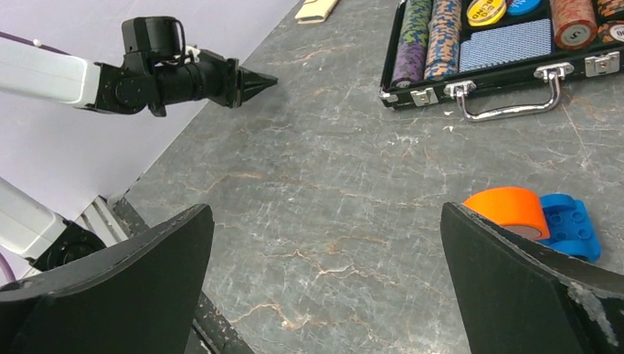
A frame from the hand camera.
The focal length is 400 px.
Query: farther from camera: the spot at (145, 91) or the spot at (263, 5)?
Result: spot at (263, 5)
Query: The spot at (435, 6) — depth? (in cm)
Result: 52.7
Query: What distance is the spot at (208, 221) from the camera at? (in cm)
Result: 14.7
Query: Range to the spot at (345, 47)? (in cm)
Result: 66.3
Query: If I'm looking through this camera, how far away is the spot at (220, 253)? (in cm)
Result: 53.7
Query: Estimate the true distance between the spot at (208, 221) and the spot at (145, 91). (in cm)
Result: 44.1
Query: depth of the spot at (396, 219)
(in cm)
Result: 42.5
